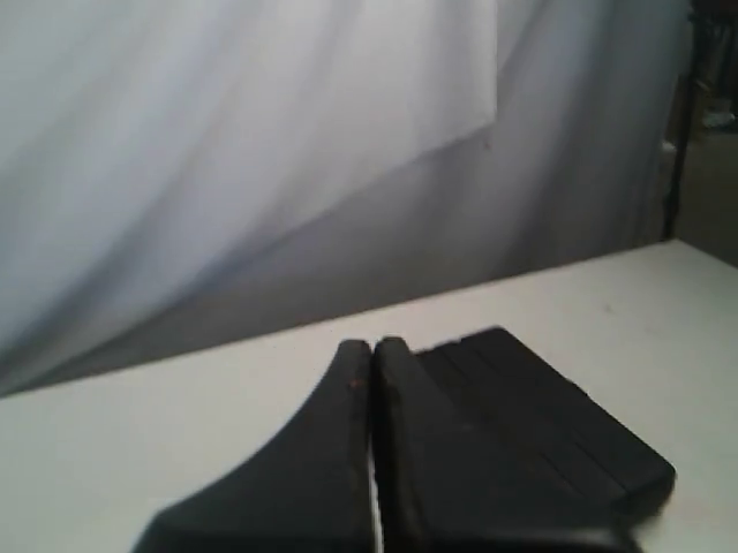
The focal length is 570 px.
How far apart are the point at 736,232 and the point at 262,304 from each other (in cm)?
131.8

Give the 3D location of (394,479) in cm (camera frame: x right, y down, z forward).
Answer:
(0.4, 3.0, 7.5)

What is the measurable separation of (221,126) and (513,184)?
60.6 centimetres

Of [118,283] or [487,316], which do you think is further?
[118,283]

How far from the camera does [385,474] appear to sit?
93mm

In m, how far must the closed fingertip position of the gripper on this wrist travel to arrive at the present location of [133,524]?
0.537

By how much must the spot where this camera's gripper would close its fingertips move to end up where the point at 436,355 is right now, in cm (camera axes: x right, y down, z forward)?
(8.2, 9.4, 56.3)

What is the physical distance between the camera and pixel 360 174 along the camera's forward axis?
41.48 inches

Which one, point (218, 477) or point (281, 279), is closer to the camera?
point (218, 477)

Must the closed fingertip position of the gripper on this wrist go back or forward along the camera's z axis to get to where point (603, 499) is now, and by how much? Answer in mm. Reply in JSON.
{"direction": "forward", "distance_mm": 367}

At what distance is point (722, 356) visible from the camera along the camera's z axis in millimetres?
748

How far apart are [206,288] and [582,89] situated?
82.6 centimetres

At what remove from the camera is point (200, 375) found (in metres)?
0.740

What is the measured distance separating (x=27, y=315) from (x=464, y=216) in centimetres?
82.0

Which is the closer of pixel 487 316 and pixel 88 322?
pixel 487 316

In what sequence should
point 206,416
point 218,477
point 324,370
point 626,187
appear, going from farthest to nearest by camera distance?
point 626,187 → point 324,370 → point 206,416 → point 218,477

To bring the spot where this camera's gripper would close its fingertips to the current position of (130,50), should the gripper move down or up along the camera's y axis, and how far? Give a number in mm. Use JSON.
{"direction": "up", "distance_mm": 322}

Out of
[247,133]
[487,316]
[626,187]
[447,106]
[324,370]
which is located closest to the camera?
[324,370]

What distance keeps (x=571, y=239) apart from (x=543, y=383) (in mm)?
770

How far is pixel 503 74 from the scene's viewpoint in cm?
106.0

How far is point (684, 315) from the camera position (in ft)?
2.723

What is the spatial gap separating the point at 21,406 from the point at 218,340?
43.7cm

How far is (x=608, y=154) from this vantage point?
1233 millimetres

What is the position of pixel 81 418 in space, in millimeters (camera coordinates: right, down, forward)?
(-337, 198, 677)

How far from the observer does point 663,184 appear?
1.344m

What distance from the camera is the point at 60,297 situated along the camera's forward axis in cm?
95.4

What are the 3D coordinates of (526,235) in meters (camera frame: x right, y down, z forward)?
(0.357, -0.034, 1.273)
